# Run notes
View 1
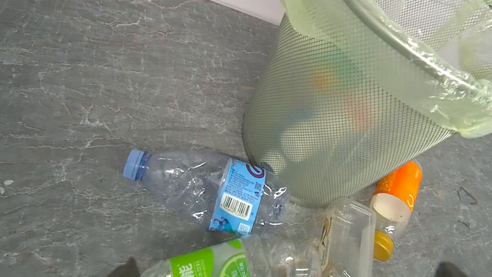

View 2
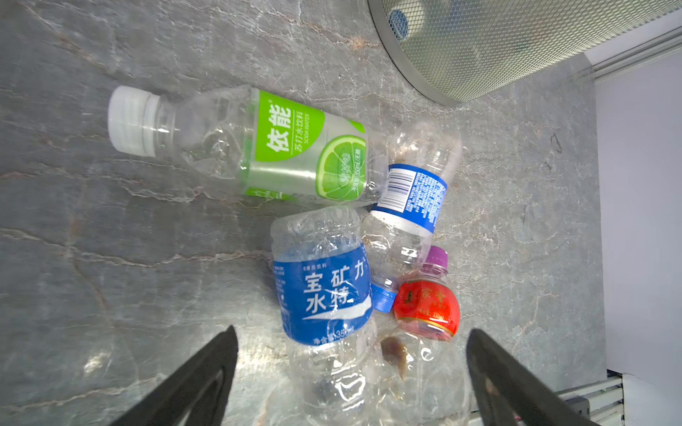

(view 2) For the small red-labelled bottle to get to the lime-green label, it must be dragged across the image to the left.
